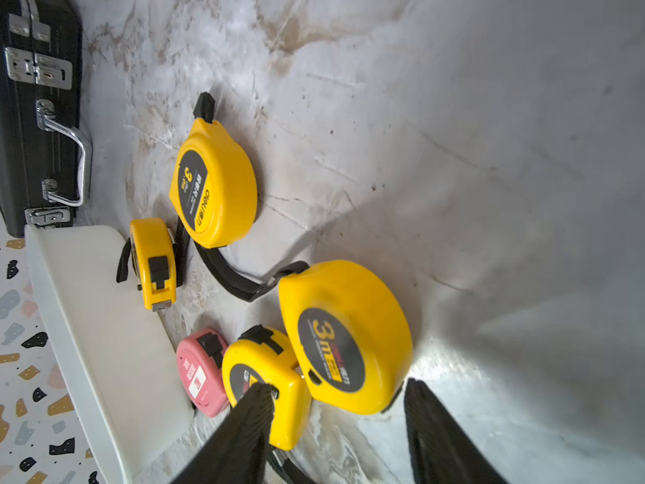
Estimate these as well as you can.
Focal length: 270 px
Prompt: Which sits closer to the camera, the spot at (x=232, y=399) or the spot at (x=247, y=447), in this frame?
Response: spot at (x=247, y=447)

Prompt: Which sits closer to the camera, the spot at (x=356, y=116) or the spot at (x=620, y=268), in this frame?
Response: spot at (x=620, y=268)

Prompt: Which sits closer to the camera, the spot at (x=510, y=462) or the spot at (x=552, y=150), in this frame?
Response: spot at (x=552, y=150)

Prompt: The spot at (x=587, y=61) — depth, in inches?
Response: 2.5

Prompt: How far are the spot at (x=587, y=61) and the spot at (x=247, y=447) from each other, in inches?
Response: 5.1

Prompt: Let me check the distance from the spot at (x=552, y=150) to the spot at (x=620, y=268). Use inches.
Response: 1.4

